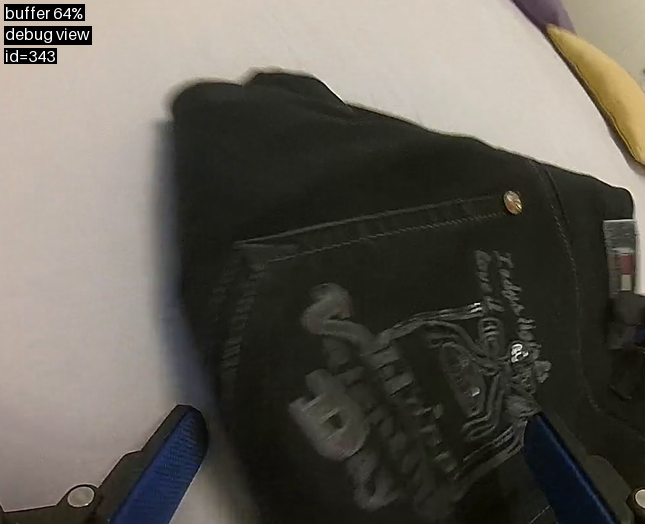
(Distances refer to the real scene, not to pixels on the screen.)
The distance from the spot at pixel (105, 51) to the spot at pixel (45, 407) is 15 cm.
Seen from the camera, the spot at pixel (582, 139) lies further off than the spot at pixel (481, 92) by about 15 cm.
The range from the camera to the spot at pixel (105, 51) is 15 cm.
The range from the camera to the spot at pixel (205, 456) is 10 cm.
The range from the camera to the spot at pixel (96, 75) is 14 cm.
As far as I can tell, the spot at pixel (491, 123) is 30 cm from the camera.
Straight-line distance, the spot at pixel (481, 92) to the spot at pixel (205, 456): 36 cm.
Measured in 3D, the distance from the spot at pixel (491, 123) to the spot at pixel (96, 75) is 29 cm.
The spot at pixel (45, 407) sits 9 cm from the camera.
